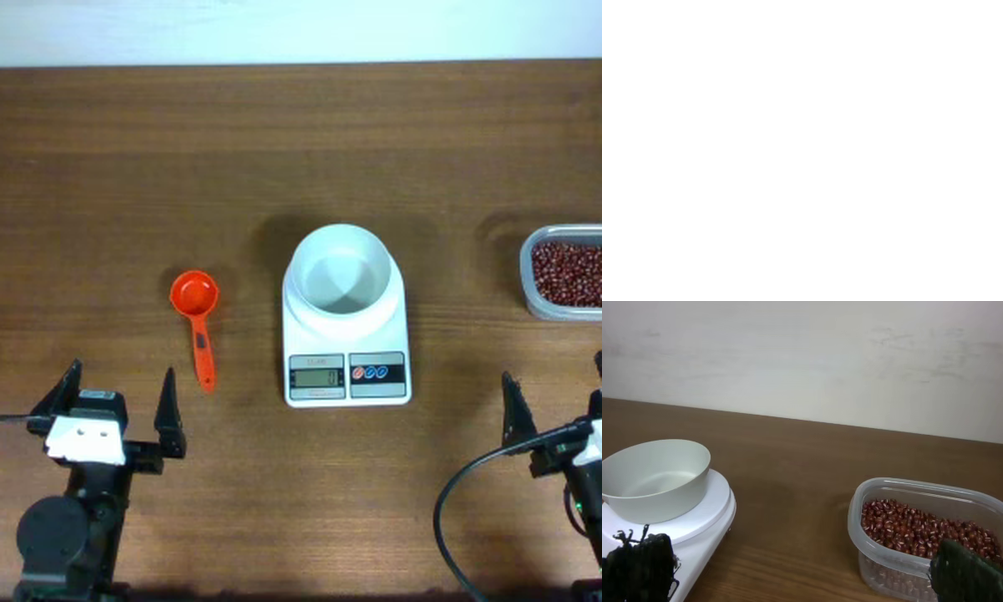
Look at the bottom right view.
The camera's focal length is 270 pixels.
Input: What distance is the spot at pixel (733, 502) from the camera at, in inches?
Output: 13.4 in.
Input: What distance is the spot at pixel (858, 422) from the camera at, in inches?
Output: 24.3 in.
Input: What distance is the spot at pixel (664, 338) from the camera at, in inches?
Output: 25.2 in.
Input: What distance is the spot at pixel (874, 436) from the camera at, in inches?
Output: 22.7 in.
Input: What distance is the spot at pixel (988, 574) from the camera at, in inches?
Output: 2.6 in.
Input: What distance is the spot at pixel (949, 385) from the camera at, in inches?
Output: 20.9 in.
